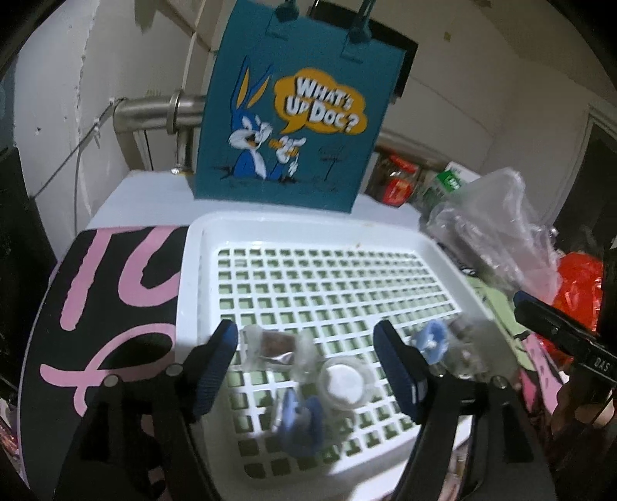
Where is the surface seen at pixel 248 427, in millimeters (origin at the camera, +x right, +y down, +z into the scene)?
(-34, 99, 113)

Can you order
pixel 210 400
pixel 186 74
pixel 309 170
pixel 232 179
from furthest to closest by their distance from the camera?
1. pixel 186 74
2. pixel 309 170
3. pixel 232 179
4. pixel 210 400

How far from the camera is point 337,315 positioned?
0.199 m

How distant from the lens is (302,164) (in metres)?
0.333

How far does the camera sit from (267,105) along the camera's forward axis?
0.869 ft

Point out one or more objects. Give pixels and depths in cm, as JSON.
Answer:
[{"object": "white slotted tray", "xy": [309, 227], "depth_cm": 25.8}, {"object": "white-lidded cup", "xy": [343, 382], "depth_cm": 15.0}, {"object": "teal cartoon tote bag", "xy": [293, 116], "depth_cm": 28.5}]

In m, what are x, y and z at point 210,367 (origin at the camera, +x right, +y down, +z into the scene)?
(-0.037, 0.041, 0.079)

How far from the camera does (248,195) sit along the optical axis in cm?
33.3

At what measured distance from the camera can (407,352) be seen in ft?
0.279

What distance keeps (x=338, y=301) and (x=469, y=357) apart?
14.0 centimetres

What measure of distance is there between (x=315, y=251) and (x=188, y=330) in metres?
0.163

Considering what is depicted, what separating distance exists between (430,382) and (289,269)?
0.566 feet

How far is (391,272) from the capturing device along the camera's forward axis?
267 mm

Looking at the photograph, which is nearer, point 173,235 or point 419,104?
point 173,235

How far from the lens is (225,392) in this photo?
126 millimetres

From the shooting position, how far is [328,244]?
0.273m

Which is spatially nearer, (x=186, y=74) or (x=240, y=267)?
(x=240, y=267)

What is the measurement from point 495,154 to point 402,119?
4.199ft
